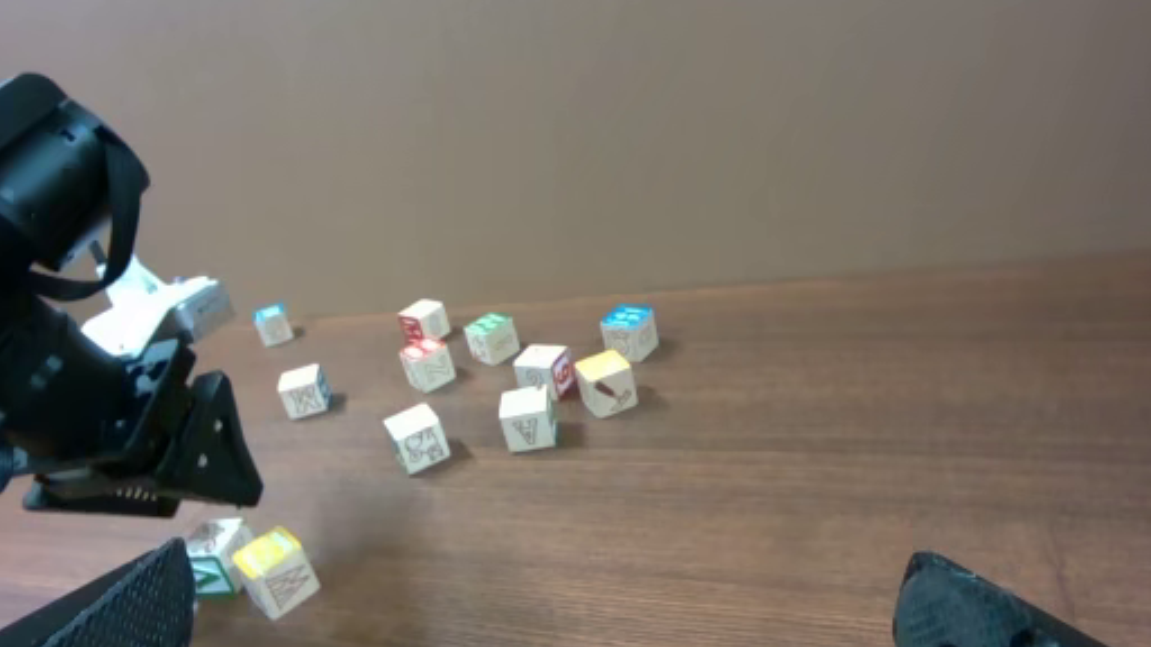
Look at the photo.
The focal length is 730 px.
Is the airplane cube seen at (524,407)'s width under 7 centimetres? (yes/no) yes
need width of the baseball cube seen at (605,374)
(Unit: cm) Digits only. 3.5
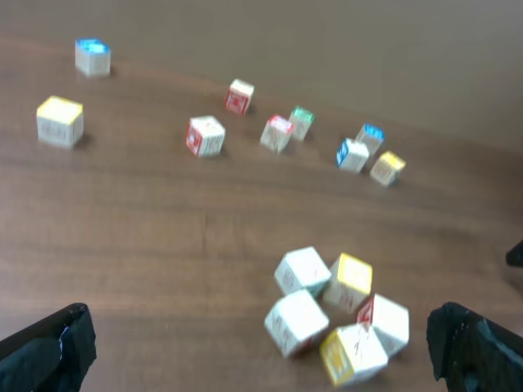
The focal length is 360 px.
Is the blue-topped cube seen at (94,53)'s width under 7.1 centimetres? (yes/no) yes
